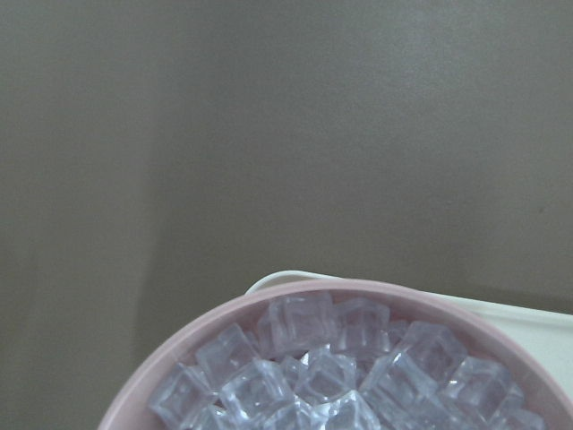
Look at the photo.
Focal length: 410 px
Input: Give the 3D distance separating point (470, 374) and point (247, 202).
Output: 6.0 inches
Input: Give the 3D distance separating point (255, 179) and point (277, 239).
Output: 1.6 inches
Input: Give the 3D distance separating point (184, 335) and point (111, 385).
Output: 5.2 inches
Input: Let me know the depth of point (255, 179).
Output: 10.3 inches
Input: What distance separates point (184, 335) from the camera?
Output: 6.6 inches
